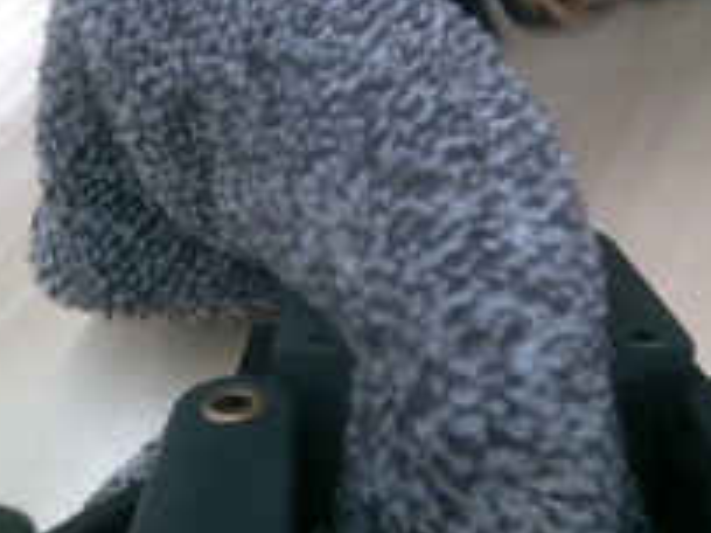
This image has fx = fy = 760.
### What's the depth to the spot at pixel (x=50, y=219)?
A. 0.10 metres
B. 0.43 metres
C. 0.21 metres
A

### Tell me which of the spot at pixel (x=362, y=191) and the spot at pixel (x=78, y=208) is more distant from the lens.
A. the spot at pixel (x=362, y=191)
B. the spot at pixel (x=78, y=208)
B

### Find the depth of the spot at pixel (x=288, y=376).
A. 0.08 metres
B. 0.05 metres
A

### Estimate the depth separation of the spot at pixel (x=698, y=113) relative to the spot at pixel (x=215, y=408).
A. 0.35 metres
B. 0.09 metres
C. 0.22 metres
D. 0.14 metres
B

